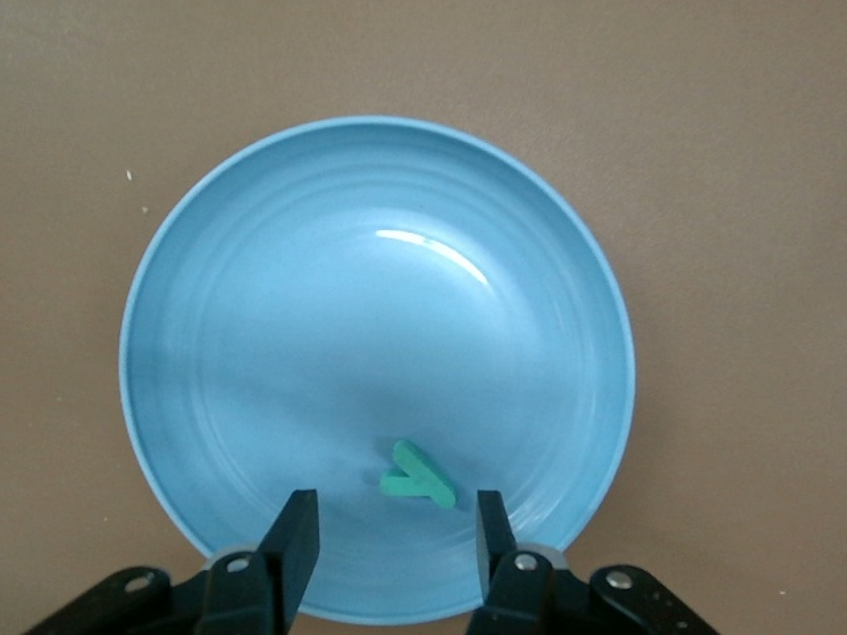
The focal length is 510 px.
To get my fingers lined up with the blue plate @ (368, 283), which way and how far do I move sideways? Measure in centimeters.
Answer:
1.4 centimeters to the left
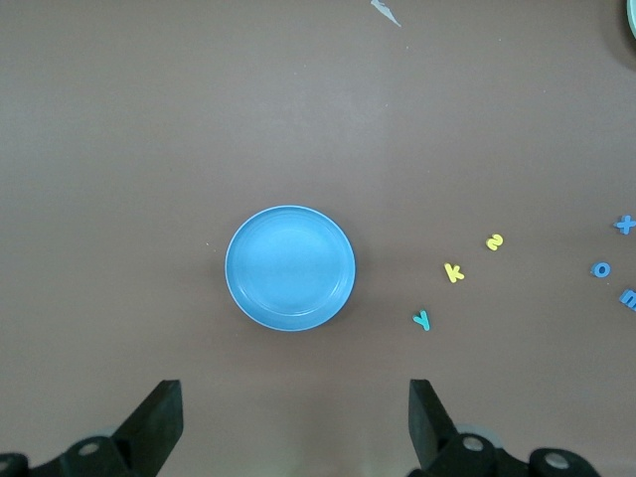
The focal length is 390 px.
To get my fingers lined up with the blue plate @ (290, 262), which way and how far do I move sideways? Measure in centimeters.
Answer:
3.8 centimeters to the left
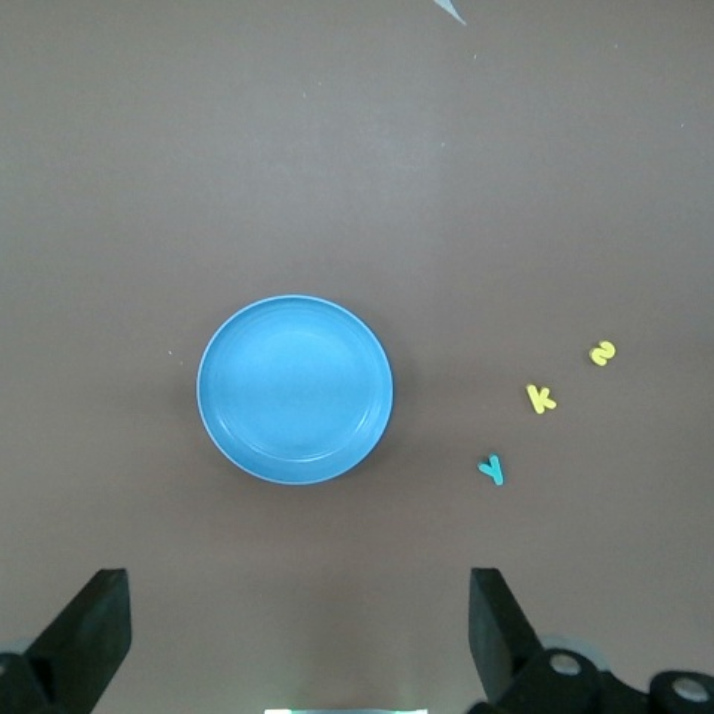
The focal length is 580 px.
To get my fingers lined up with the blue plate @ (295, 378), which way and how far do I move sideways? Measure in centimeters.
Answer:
3.5 centimeters to the left
